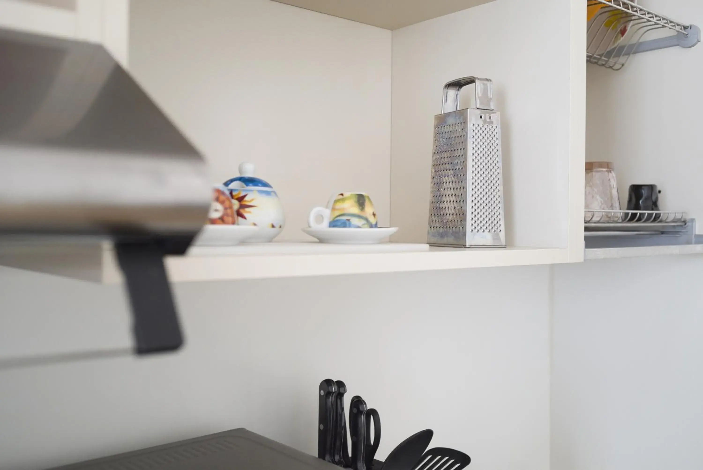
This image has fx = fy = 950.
(1) I need the width of the black-handled knife located at (325, 418). Measure in meters. Digits only.
Solution: 0.02
(2) gripper aperture needed for the stainless steel box grater in meters? Digits only.
Solution: 0.11
(3) Give an estimate of the overall length of the ceramic sugar bowl. Measure in meters. Digits only.
Solution: 0.10
(4) I'm trying to figure out if the ceramic sugar bowl or the black-handled knife located at (325, 418) is closer to the camera. Which?
Solution: ceramic sugar bowl
(5) The white saucer located at (351, 235) length in meters? Digits only.
Solution: 0.12
(6) How big is the stainless steel box grater along its longest side in meters? Digits only.
Solution: 0.26
